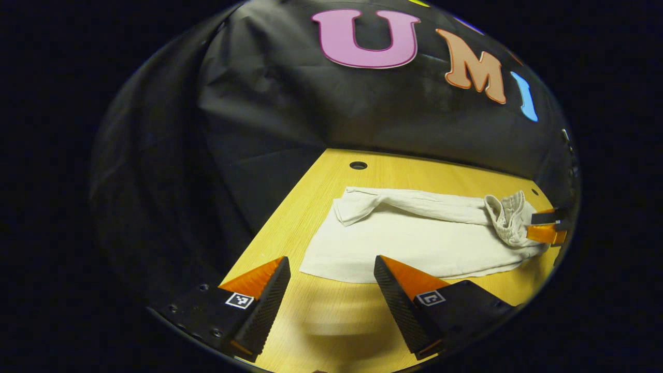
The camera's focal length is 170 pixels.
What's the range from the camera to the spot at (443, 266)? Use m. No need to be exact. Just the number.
0.17

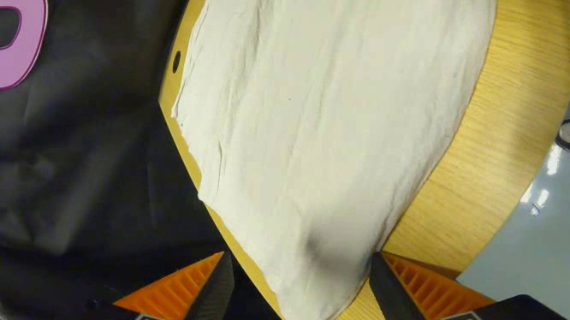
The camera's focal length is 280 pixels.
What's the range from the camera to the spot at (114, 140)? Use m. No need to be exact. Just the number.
0.66

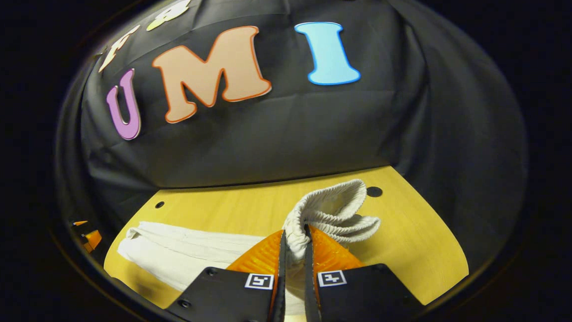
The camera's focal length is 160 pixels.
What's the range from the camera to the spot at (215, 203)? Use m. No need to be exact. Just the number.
0.40

